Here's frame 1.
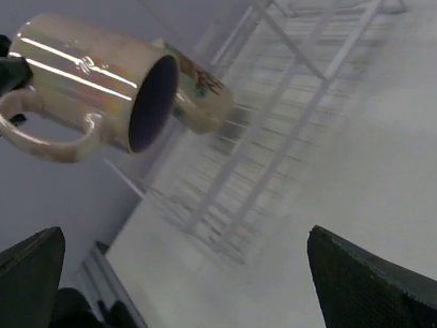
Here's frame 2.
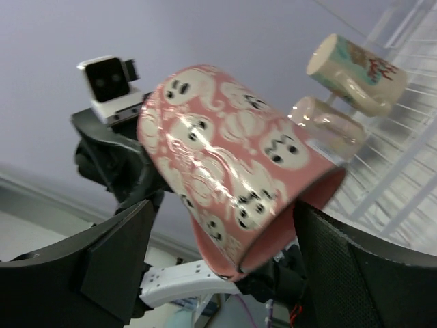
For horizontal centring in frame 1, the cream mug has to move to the right.
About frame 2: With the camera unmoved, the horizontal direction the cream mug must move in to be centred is left.
